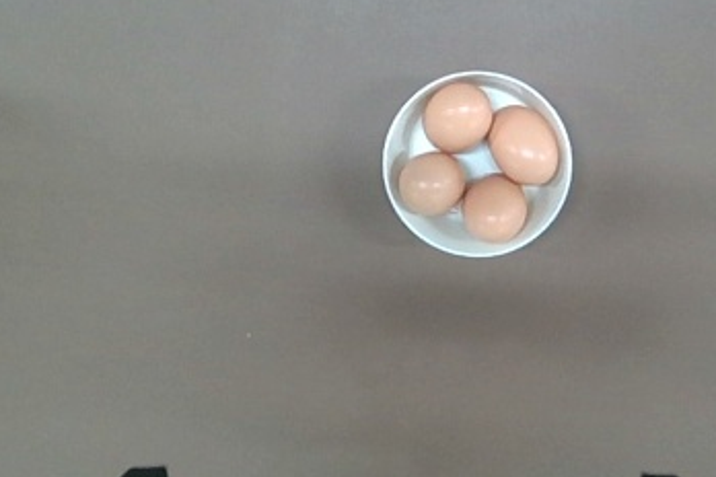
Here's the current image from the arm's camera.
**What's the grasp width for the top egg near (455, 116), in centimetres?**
4.1 centimetres

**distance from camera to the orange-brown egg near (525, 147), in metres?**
0.501 metres

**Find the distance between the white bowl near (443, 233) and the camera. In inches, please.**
20.5 inches

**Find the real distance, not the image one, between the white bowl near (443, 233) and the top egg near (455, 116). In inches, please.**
3.1 inches

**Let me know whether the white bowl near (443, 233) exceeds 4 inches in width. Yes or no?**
yes

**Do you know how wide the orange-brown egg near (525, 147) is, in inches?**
1.5 inches

